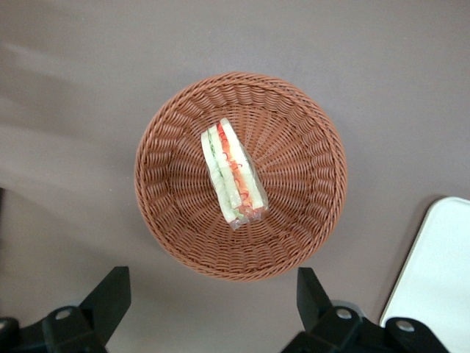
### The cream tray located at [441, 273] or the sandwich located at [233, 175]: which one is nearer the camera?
the sandwich

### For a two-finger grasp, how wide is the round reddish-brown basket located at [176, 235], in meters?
0.289 m

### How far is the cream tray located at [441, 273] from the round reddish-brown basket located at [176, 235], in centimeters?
43.2 cm

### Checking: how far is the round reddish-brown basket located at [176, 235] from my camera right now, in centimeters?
42.6 cm

